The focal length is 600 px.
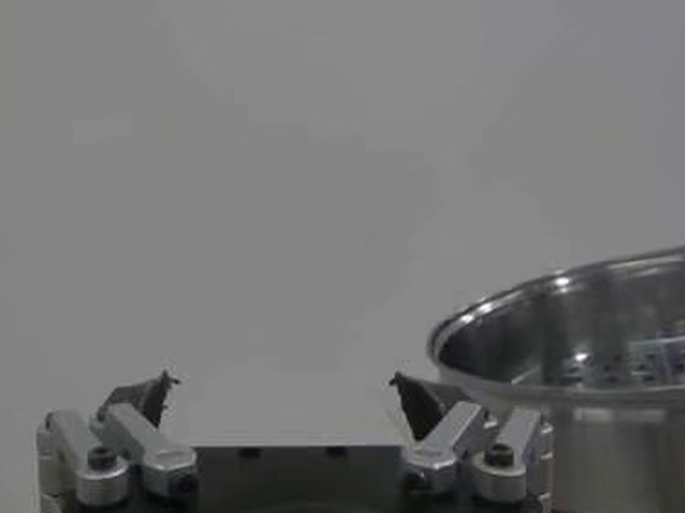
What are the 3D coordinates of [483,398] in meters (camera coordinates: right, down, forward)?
(0.074, 0.076, 0.337)

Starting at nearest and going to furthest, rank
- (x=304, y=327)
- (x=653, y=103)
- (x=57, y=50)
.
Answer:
(x=57, y=50), (x=304, y=327), (x=653, y=103)

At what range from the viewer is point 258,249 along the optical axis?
63.4 centimetres

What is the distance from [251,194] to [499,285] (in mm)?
302

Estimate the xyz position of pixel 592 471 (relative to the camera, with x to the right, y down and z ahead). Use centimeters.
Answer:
(11.7, 10.2, 30.6)

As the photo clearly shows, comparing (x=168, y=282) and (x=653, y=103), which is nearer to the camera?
(x=168, y=282)

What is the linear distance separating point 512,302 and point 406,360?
227 mm

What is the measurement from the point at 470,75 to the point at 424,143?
0.091 m

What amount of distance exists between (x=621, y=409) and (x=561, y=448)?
0.036 m

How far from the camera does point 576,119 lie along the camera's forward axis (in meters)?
0.722

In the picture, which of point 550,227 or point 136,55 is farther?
point 550,227

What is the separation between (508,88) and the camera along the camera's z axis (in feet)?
2.287

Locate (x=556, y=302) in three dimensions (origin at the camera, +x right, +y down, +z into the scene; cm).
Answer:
(16.4, 3.6, 50.0)

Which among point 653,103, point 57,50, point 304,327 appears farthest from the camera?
point 653,103

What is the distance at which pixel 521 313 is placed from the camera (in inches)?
19.35

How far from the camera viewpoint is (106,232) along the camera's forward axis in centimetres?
58.8

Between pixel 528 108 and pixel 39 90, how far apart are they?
526 mm

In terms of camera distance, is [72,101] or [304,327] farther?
[304,327]

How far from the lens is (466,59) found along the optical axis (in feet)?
2.234

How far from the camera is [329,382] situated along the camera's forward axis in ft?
2.197

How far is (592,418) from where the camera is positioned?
0.300 metres

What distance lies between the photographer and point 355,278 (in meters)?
0.666

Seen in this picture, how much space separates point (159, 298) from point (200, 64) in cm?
24.5
